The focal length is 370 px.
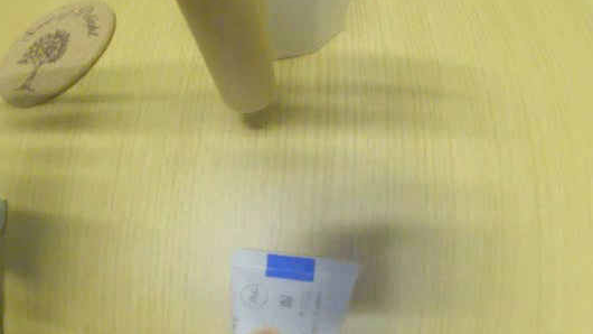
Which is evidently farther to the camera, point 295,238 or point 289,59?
point 289,59

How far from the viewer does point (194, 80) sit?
0.172 metres

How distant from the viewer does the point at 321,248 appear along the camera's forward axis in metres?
0.144

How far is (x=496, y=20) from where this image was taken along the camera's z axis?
0.183 meters

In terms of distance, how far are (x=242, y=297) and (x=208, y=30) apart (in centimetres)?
9.6

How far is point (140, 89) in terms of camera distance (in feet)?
0.564

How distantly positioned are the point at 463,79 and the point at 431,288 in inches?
4.67

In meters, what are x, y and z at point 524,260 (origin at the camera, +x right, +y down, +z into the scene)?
(0.108, 0.044, 0.139)

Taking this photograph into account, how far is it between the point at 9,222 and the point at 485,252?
245 mm

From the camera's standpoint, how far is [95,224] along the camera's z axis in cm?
15.0

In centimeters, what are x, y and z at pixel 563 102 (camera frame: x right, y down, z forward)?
(15.5, -5.2, 16.5)

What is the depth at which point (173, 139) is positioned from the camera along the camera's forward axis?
0.530ft

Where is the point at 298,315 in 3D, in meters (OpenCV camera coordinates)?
(0.001, 0.056, 0.111)

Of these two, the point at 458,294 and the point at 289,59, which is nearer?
the point at 458,294

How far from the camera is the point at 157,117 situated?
166 millimetres

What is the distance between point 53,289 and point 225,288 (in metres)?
0.093

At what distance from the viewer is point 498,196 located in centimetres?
14.9

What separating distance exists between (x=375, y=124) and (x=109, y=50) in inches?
6.17

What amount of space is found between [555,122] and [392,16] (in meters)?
0.111

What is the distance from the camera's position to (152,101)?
169mm
